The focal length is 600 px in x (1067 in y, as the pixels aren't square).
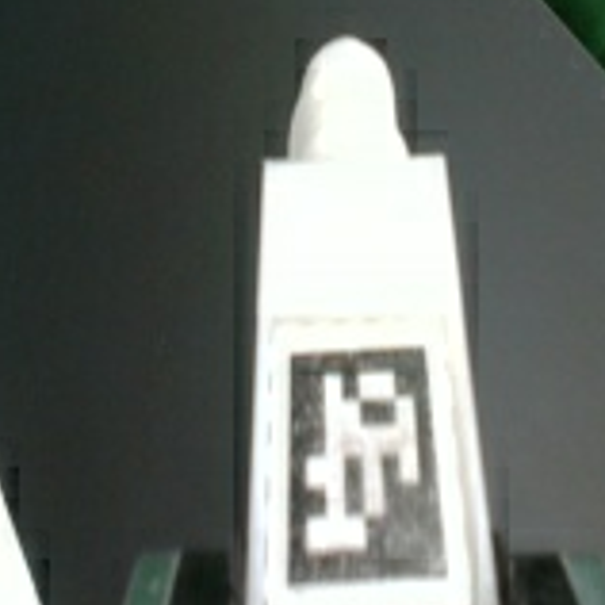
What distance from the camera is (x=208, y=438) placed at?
197mm

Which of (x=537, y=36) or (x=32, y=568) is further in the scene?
(x=537, y=36)

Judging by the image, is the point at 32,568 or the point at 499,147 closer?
the point at 32,568

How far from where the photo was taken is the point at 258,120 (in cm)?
24.1

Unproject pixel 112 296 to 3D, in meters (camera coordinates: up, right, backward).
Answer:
(0.001, -0.066, -0.214)

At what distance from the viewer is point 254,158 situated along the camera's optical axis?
0.234m

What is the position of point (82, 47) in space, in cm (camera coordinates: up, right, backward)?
(5.9, -9.1, -25.3)

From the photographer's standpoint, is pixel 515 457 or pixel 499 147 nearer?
pixel 515 457

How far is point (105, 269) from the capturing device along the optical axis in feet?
0.715

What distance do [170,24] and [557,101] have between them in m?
0.162

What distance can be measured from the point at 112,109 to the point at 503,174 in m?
0.154

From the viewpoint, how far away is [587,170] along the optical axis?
232 millimetres

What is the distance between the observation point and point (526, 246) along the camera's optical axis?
0.220 m

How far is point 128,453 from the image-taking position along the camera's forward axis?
0.640 ft

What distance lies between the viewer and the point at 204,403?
201mm

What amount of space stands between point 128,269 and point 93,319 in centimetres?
1.5

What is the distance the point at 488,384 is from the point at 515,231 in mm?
41

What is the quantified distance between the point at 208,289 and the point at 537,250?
12.0 cm

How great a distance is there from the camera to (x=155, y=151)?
23.5 centimetres

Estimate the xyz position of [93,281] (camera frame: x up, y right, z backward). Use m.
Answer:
(0.004, -0.073, -0.216)
